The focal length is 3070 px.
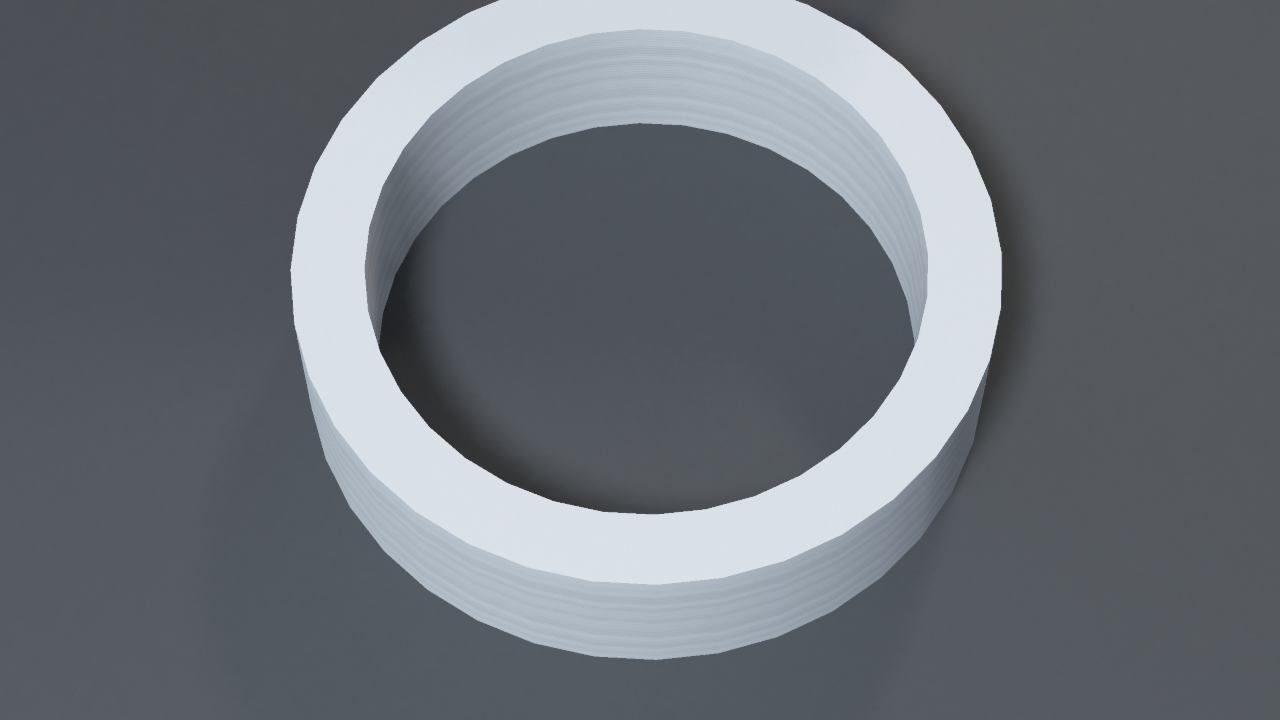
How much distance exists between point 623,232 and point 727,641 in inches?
2.65

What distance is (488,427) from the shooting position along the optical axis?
0.428 meters

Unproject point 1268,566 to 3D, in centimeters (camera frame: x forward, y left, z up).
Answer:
(41.8, -8.6, -2.8)

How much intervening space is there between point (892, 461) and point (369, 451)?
0.068m

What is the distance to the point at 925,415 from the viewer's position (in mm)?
402

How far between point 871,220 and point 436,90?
0.216 feet

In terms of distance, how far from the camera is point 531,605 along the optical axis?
15.82 inches

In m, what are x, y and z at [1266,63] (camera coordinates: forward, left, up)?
(0.458, -0.093, 0.044)

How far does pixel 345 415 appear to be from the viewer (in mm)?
402

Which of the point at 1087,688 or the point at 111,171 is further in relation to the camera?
the point at 111,171

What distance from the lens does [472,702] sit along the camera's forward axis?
40.8cm

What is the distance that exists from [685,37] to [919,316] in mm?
52

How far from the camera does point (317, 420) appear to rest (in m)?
0.418

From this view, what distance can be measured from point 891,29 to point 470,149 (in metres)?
0.068

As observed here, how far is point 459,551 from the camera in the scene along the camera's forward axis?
397mm

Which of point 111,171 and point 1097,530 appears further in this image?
point 111,171

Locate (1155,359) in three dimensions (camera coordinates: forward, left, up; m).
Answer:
(0.433, -0.073, 0.000)

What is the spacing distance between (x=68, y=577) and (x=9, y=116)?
77 mm

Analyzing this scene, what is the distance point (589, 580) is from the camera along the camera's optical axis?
15.38 inches

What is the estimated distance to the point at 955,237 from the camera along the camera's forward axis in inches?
16.35
